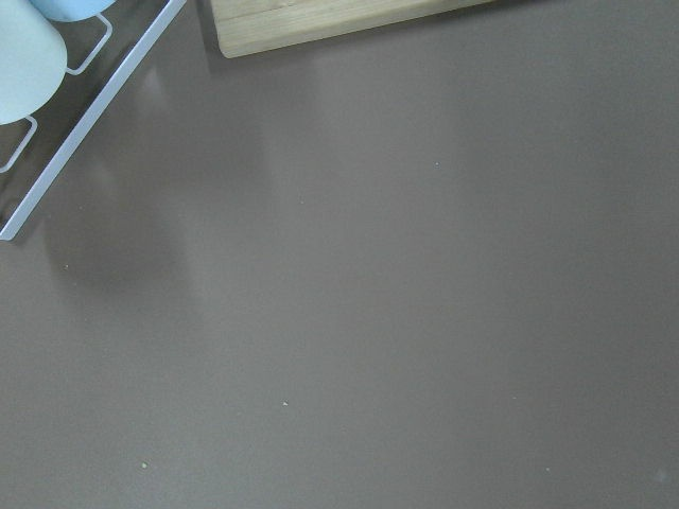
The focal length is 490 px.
point (90, 205) distance to camera (centimeters)	35.9
point (433, 347) distance from viewpoint (centimeters)	34.8
depth reading for point (654, 345) (centimeters)	34.4
